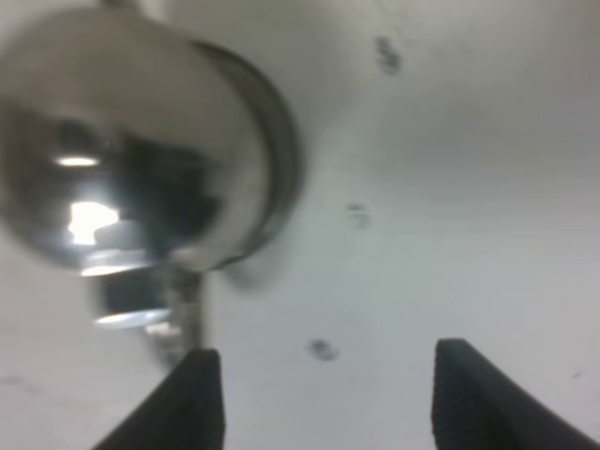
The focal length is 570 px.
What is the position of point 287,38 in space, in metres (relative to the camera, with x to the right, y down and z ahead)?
(-0.006, -0.077, 0.236)

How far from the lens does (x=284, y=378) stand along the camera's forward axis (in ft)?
0.82

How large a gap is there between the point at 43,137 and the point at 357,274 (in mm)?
140

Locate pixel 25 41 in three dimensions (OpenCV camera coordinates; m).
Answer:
(-0.071, -0.047, 0.148)

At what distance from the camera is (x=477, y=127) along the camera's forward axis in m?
0.24

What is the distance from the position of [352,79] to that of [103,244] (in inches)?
5.11

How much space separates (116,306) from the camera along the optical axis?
0.16 m

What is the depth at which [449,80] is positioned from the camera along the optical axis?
0.24m

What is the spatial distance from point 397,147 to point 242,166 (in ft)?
0.31

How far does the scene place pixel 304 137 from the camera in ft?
0.79

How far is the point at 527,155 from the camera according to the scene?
0.779ft

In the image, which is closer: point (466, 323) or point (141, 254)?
point (141, 254)

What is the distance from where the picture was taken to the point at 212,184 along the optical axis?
15.6 centimetres

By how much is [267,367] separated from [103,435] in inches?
3.14

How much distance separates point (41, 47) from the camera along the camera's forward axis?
145 mm

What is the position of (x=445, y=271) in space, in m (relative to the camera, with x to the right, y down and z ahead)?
(0.061, 0.019, 0.243)

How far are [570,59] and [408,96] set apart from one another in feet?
0.22

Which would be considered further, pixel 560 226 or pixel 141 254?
pixel 560 226

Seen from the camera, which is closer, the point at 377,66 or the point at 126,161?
the point at 126,161

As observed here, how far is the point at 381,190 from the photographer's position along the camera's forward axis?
0.791 feet

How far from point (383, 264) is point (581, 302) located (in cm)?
8.4
